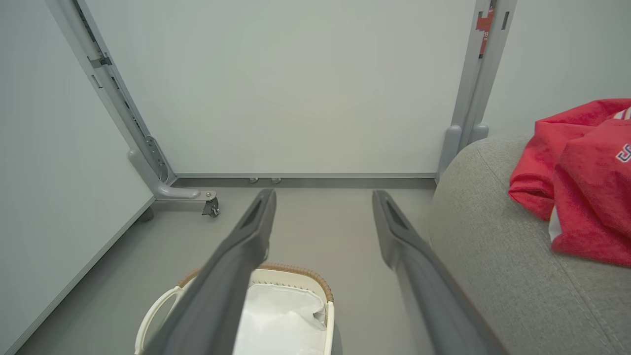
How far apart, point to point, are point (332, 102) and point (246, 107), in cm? 25.2 centimeters
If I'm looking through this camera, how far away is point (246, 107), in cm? 70.6 centimeters
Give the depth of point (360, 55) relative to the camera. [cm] 58.6 centimeters
